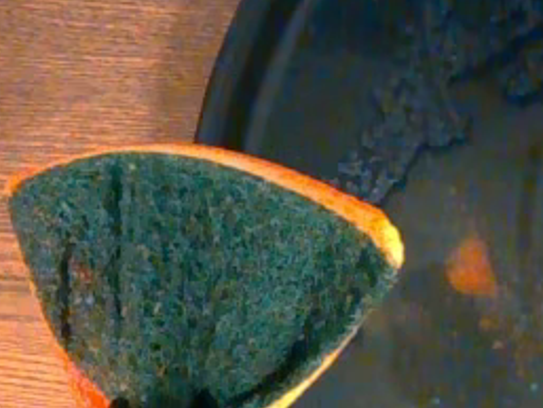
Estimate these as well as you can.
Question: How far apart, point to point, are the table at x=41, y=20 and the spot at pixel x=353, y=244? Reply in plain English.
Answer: As the crow flies, the table at x=41, y=20 to the spot at pixel x=353, y=244 is 17.4 cm.

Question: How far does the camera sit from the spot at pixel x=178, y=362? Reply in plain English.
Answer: From the viewpoint of this photo, the spot at pixel x=178, y=362 is 9.0 cm away.

